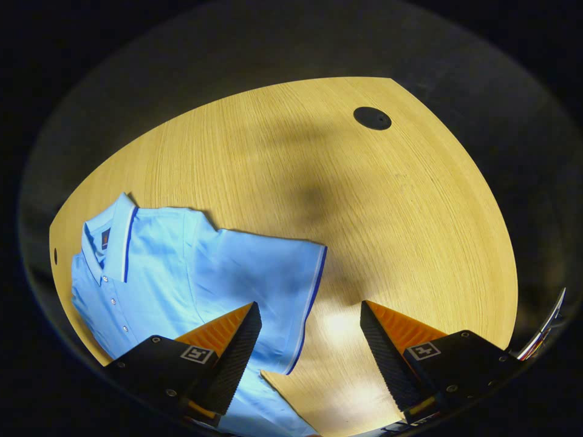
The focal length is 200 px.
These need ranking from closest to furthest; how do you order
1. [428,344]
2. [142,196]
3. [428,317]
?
[428,344], [428,317], [142,196]

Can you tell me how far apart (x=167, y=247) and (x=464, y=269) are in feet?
1.071

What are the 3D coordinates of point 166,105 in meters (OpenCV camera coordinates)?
(-0.211, -0.211, 0.219)

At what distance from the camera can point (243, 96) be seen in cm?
24.8

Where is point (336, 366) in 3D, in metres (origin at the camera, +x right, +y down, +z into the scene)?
(0.038, 0.156, 0.127)

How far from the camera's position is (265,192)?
189mm

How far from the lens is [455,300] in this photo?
0.133m

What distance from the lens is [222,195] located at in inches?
7.58

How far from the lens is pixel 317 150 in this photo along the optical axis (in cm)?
20.2

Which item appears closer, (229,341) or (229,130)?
(229,341)

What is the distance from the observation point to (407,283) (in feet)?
0.489

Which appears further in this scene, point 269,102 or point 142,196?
point 269,102

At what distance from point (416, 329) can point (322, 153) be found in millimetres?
201

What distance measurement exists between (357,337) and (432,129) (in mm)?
326

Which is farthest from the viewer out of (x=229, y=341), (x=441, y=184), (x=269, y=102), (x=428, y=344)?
(x=269, y=102)

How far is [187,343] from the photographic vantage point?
0.074 metres

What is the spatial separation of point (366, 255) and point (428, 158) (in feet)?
0.550

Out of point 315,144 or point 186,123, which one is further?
point 186,123

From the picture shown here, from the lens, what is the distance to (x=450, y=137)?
0.666 feet

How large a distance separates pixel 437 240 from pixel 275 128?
0.777 ft

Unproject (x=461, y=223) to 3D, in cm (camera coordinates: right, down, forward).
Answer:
(19.4, 0.5, 16.1)

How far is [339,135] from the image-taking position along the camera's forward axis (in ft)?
0.682

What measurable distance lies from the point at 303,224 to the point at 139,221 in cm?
20.2
